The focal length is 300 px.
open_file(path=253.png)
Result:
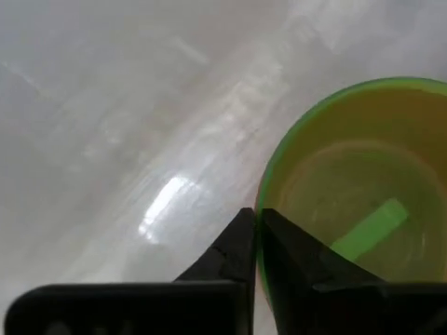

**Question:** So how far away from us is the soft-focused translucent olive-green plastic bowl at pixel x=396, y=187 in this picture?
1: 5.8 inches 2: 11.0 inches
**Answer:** 1

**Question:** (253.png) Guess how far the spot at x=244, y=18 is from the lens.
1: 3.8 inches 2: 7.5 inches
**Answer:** 2

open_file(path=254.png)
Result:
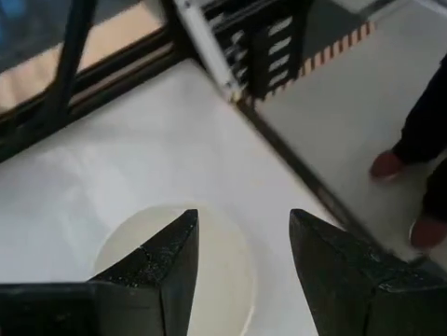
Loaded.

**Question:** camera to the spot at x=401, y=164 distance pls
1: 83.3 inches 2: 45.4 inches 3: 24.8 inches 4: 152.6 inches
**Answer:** 2

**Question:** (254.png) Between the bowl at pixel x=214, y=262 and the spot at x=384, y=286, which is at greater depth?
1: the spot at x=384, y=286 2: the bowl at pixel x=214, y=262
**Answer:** 2

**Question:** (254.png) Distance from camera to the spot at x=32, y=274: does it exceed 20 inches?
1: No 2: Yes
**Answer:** 1

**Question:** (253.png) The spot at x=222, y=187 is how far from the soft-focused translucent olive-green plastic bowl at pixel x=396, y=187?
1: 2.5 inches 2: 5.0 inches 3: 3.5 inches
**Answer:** 3

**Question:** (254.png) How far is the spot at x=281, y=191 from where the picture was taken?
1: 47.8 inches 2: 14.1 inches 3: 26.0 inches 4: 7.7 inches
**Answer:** 2

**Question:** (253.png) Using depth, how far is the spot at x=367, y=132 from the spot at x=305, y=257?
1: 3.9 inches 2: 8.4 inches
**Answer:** 1

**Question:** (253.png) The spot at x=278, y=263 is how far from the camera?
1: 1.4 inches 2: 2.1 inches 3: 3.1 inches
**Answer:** 3

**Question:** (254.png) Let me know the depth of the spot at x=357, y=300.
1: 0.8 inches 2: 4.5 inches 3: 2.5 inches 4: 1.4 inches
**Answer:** 3

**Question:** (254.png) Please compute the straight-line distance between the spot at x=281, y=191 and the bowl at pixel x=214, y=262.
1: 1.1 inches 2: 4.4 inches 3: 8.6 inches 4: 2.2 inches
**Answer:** 2

